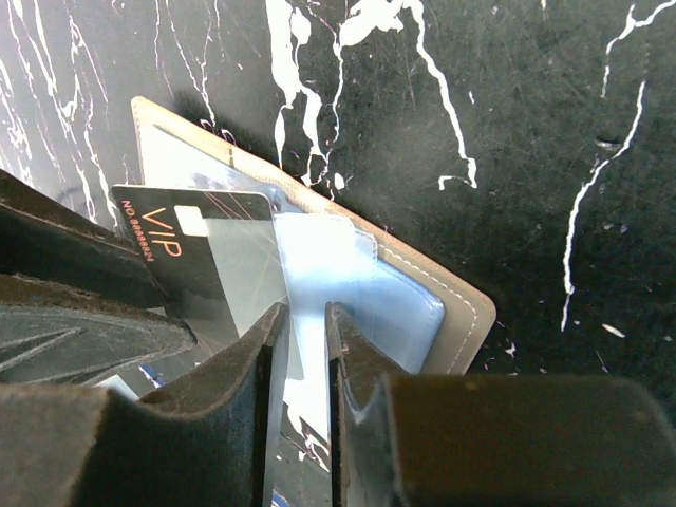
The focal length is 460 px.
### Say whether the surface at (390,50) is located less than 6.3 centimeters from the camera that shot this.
no

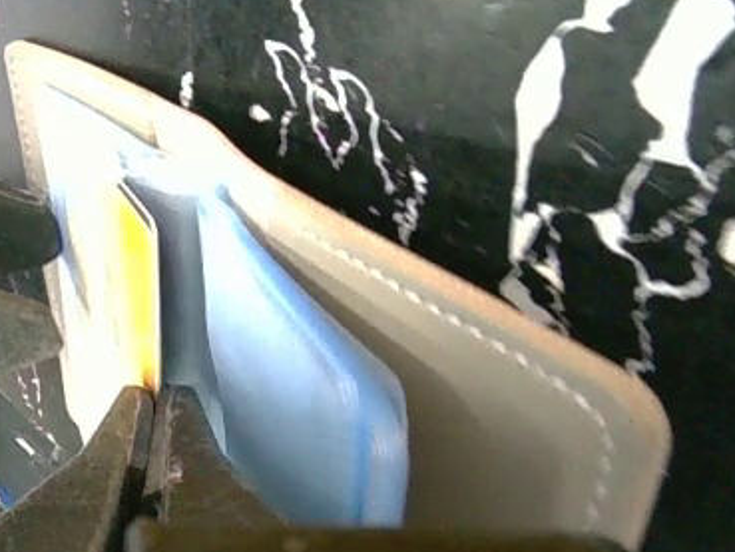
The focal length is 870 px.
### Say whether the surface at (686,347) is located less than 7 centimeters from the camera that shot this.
no

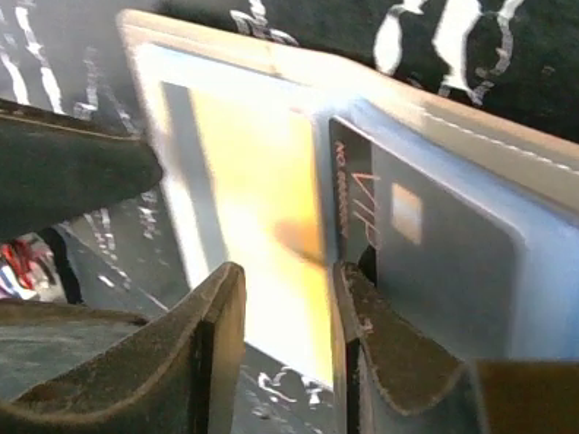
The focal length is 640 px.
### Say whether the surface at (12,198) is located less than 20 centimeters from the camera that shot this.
yes

